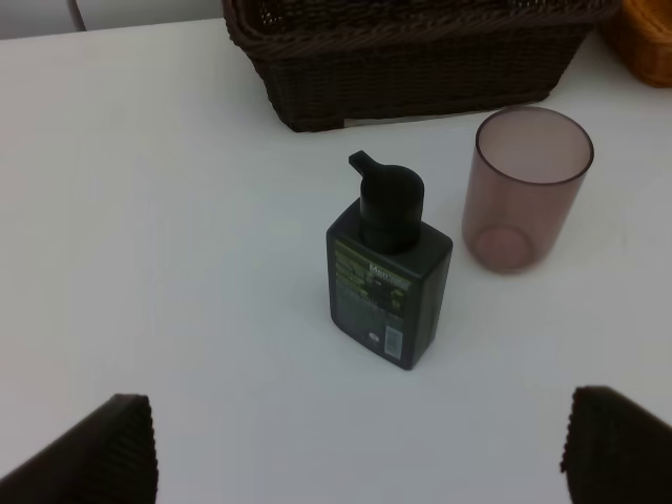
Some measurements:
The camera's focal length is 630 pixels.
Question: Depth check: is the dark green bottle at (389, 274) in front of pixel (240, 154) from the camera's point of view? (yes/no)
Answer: yes

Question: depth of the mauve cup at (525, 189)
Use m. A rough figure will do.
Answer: 0.36 metres

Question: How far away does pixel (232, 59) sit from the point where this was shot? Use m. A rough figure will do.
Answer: 0.61 metres

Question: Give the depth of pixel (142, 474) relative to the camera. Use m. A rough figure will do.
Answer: 0.11 metres

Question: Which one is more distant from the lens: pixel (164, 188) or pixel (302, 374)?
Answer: pixel (164, 188)

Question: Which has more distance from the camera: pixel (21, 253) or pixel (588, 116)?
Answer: pixel (588, 116)

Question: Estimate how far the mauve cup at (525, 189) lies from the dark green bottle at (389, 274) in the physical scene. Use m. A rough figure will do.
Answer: 0.10 metres

